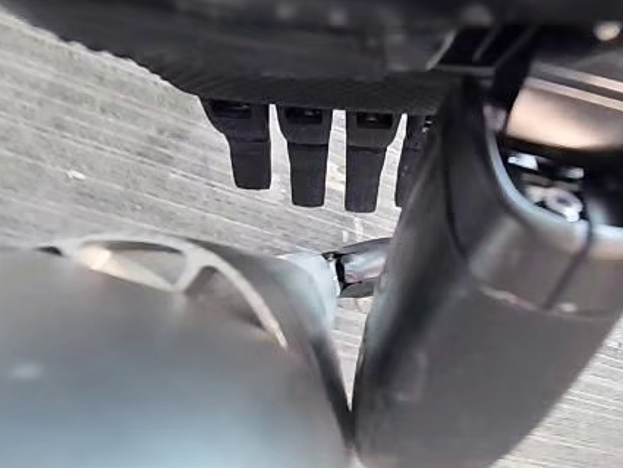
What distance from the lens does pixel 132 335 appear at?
9.4 cm

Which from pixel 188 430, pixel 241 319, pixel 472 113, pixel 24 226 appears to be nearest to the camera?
pixel 472 113

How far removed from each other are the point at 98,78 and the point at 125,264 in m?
0.487

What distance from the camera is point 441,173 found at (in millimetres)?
51

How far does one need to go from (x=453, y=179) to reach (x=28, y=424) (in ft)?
0.223

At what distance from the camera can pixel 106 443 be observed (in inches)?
2.80

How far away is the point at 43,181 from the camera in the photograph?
20.24 inches

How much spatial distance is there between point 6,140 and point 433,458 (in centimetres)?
55.1

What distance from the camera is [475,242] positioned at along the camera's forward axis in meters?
0.049

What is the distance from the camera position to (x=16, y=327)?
91 millimetres

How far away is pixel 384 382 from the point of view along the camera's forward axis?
0.085m

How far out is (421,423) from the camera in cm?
8.9

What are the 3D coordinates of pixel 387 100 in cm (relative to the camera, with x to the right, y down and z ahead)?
(1.4, -2.5, 8.0)

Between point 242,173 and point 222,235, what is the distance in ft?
1.308

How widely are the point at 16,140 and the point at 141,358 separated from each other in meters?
0.516

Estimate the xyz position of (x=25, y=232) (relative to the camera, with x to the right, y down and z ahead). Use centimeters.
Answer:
(-28.8, -0.3, 50.8)

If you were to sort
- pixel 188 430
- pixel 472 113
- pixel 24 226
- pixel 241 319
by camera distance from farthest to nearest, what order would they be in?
pixel 24 226, pixel 241 319, pixel 188 430, pixel 472 113

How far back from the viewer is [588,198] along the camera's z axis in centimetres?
4.8

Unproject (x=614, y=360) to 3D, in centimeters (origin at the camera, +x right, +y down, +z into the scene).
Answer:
(56.5, 23.7, 78.0)

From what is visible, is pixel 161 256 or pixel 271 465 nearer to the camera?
pixel 271 465

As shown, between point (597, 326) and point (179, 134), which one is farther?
point (179, 134)

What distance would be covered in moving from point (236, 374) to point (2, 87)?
54.4cm

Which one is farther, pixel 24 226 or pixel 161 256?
pixel 24 226
